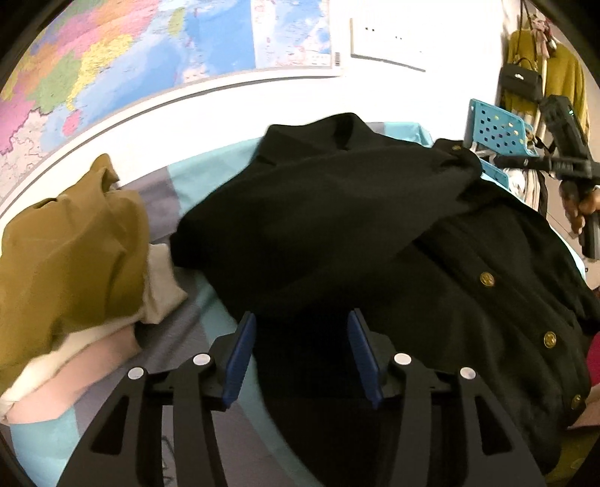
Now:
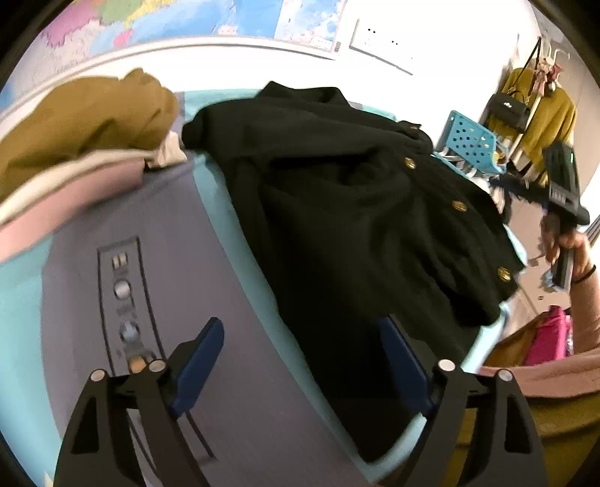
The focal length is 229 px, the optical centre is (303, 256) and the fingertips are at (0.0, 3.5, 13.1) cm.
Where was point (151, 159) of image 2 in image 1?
[140, 319]
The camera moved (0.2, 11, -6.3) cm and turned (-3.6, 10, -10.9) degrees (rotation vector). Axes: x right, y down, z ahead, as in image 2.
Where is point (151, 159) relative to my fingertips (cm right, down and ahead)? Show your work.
In image 1: (140, 319)
Lens distortion: too large to triangulate
Estimated depth ~ 17.5 cm
Right of the camera ~ -15.0 cm
Down from the camera ~ -9.6 cm
Offset = (right, down, depth) - fingertips = (-15.0, -9.6, 17.5) - (0.0, 3.5, 13.1) = (-15.0, -13.1, 4.4) cm
Would closing now pinch that exact spot? no
